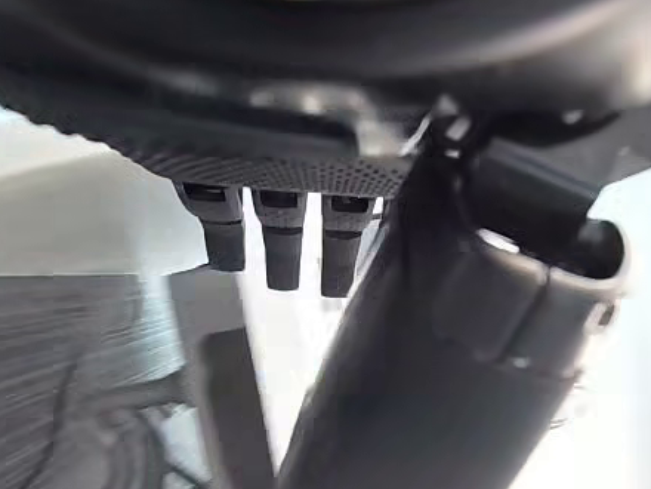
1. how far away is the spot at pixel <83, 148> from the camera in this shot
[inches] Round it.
8 inches
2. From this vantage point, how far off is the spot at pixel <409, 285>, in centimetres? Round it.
6 centimetres
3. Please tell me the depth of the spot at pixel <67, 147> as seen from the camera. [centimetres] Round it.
21 centimetres
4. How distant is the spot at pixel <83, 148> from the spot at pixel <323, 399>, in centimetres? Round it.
19 centimetres
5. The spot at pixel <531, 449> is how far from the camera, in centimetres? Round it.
6 centimetres
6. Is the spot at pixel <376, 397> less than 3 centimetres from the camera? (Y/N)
N
